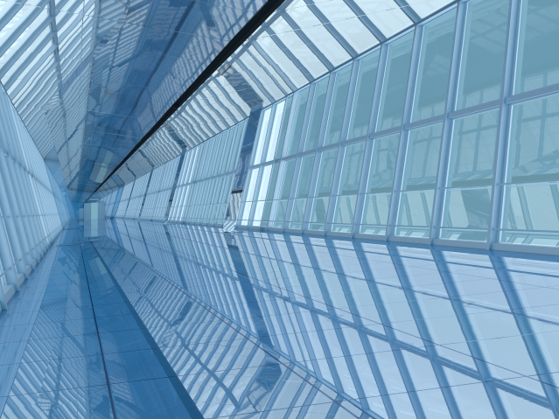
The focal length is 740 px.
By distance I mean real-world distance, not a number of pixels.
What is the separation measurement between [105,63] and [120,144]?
1804 cm

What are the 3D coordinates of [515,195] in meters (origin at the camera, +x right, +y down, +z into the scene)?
(11.65, -0.79, 38.84)

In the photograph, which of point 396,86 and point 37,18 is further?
point 396,86

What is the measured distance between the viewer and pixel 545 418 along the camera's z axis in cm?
351

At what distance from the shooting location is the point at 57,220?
24486 mm

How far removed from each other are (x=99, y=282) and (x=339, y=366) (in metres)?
6.76

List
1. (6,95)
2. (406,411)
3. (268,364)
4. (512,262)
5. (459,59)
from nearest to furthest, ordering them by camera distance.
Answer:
(406,411) → (268,364) → (512,262) → (459,59) → (6,95)

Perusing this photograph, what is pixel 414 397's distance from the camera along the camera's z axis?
13.0 ft

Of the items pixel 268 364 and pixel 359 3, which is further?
pixel 359 3

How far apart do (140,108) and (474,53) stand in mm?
24090

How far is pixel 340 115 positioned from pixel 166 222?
12.5 m

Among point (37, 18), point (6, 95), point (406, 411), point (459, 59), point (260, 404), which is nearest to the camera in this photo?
point (406, 411)

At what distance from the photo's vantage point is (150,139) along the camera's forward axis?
30.8 metres

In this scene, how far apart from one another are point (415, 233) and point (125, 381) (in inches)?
1244

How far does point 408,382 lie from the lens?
426cm

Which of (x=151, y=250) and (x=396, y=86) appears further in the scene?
(x=396, y=86)

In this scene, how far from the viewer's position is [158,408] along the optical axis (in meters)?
4.06

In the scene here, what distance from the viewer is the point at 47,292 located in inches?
395

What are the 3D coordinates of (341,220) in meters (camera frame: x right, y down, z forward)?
(2.84, 0.42, 36.07)

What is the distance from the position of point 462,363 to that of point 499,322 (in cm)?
134

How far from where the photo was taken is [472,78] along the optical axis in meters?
39.3

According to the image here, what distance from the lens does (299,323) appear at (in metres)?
6.36

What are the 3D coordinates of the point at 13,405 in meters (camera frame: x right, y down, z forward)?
(-1.37, 0.96, 4.30)
